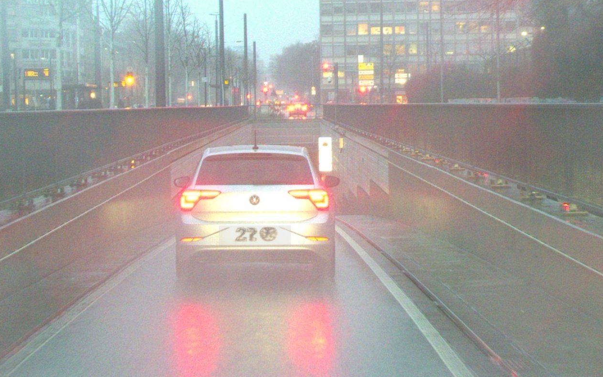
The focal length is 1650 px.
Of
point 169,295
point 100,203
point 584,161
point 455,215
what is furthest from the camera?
point 455,215

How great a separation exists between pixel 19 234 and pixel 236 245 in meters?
2.52

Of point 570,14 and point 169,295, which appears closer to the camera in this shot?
point 169,295

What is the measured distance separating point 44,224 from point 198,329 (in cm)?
184

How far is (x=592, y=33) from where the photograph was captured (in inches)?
1958

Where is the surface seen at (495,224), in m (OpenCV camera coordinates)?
(2.34, 0.44, 19.90)

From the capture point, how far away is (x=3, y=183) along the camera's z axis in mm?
15057

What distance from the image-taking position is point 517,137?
19.4m

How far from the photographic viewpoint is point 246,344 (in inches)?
648

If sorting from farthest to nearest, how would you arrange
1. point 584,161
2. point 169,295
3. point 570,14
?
point 570,14 → point 169,295 → point 584,161

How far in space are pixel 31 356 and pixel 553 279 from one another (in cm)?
596

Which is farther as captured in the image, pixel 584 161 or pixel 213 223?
pixel 213 223

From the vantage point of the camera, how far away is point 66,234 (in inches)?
702

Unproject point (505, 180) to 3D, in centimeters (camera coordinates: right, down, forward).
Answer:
(248, -10, 2006)

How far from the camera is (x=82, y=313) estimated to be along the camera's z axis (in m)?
13.5

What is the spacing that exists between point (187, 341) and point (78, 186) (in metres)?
3.95

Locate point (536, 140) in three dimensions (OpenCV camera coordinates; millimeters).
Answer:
(2513, -506, 17597)

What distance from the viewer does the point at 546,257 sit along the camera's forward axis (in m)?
15.9

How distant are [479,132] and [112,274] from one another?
831 cm

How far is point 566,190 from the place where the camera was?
1564cm

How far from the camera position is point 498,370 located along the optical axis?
10.4 metres

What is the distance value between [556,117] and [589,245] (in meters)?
2.87
